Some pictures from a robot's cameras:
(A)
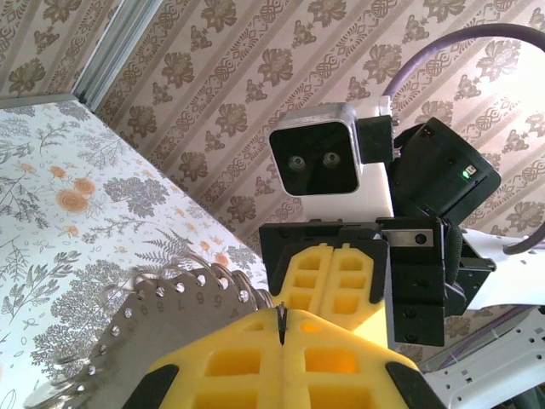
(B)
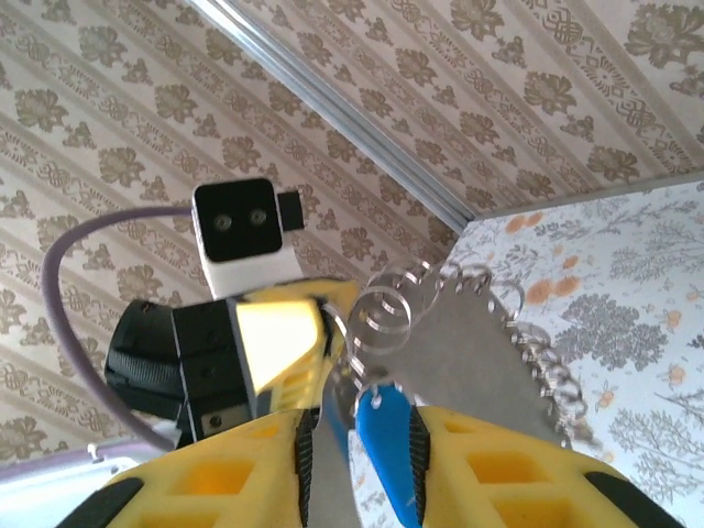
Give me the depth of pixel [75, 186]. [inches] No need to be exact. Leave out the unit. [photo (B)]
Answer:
27
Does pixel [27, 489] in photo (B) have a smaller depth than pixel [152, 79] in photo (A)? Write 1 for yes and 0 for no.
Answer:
1
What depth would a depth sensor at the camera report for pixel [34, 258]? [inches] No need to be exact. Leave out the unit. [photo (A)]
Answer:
14
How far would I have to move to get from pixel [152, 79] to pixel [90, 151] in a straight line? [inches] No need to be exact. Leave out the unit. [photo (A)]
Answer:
8
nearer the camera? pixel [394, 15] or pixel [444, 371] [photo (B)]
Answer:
pixel [444, 371]
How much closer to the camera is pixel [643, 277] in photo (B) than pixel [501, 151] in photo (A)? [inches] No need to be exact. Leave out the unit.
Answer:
7
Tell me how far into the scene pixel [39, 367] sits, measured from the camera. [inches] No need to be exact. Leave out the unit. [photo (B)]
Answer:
26
